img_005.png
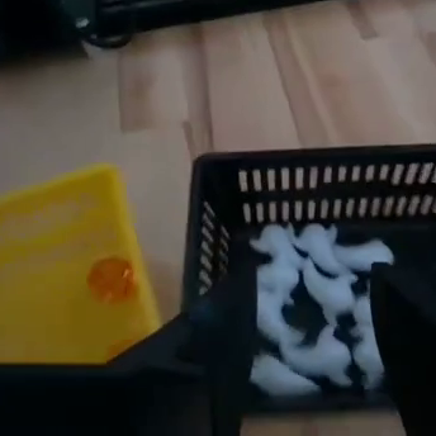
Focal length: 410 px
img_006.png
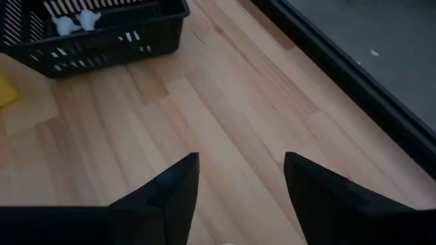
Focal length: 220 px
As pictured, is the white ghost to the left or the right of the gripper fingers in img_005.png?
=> Right.
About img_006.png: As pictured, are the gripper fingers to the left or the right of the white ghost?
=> Right.
